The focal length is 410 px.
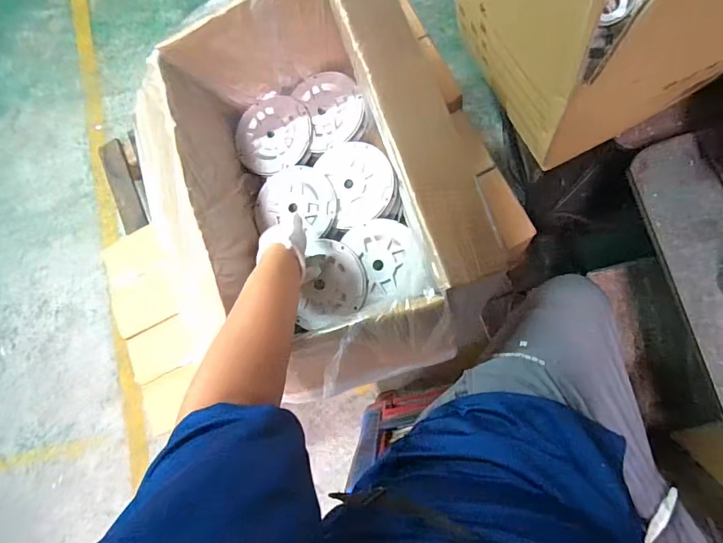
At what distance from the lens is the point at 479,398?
47.7 centimetres

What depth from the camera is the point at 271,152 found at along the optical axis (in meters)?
0.694

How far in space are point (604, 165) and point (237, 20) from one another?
80.8 centimetres

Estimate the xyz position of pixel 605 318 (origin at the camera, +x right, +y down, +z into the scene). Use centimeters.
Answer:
(33.7, 6.5, 57.3)

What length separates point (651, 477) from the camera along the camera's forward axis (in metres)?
0.505

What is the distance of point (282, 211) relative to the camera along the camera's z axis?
26.30 inches

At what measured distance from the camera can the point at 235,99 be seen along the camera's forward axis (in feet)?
2.290

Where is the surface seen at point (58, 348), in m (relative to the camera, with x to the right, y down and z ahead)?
(-1.078, 0.273, 1.475)

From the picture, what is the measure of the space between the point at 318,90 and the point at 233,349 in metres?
0.479

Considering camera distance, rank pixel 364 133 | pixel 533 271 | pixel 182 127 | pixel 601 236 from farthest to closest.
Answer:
pixel 533 271, pixel 601 236, pixel 364 133, pixel 182 127

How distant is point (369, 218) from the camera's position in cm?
63.8

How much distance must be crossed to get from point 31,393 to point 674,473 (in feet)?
6.305

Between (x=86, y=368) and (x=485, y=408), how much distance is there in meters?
1.473

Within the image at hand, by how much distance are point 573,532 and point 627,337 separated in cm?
51.4

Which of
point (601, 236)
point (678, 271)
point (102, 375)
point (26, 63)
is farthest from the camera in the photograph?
point (26, 63)

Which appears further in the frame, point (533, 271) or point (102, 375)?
point (102, 375)

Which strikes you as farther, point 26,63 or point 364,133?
point 26,63

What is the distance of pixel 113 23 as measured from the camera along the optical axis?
1.511m

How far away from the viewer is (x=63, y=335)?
1.477 meters

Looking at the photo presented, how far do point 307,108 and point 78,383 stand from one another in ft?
4.433

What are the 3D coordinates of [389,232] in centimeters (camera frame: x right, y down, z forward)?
(4.2, -5.9, 62.0)

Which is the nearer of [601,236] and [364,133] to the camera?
[364,133]

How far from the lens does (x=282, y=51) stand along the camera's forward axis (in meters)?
0.626
